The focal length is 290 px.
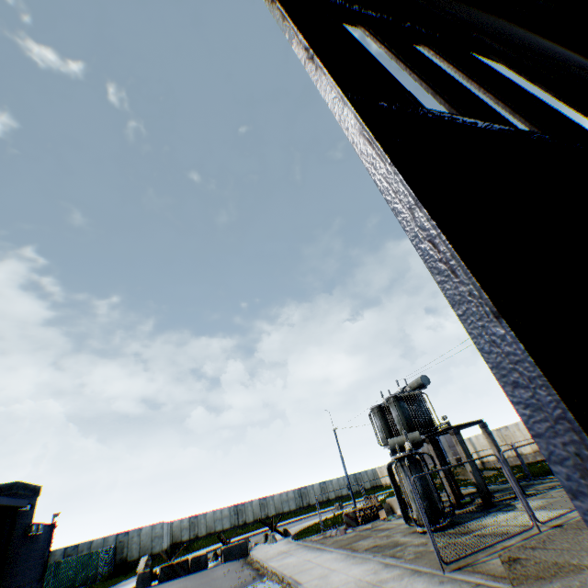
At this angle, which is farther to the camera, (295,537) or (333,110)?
(295,537)

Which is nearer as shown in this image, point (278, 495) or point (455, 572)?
point (455, 572)

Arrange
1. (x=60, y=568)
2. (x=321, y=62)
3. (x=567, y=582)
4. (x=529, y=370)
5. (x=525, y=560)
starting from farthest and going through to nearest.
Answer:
(x=60, y=568) → (x=525, y=560) → (x=567, y=582) → (x=321, y=62) → (x=529, y=370)

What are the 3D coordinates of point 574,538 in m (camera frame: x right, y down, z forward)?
(5.80, 5.06, 6.08)

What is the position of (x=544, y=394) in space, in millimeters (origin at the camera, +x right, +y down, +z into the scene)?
(1074, 431, 1261)

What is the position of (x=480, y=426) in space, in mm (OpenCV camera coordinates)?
(10473, 7437, 16469)

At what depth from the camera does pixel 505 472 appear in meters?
9.71

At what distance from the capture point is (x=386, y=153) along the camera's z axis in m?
2.23

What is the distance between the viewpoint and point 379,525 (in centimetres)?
1681

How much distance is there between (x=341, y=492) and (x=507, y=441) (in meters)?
31.8

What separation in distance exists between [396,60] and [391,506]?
81.2 ft

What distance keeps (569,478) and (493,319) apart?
69cm

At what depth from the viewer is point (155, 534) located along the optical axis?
34.4 m

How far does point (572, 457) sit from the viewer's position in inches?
46.1

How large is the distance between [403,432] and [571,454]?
1601 centimetres

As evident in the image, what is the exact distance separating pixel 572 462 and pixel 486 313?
670 millimetres

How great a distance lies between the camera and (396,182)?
2113 mm

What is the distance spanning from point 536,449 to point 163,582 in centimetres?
3462

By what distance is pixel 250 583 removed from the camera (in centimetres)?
1273

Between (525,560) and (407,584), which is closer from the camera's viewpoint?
(525,560)

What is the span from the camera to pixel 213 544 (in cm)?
3353

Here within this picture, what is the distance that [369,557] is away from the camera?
10992 mm

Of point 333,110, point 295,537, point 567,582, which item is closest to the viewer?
point 333,110
